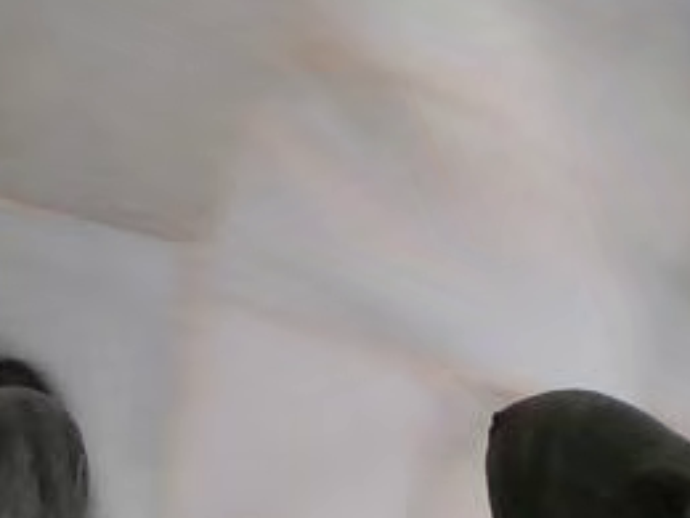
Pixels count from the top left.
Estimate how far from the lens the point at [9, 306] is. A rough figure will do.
59 centimetres
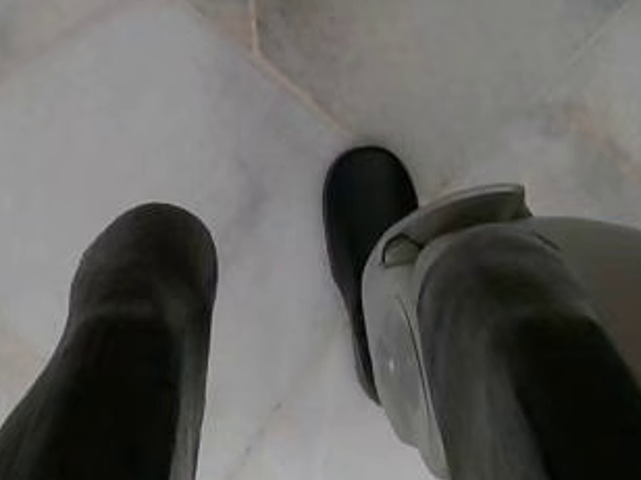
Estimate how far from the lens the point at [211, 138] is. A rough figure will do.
63 centimetres
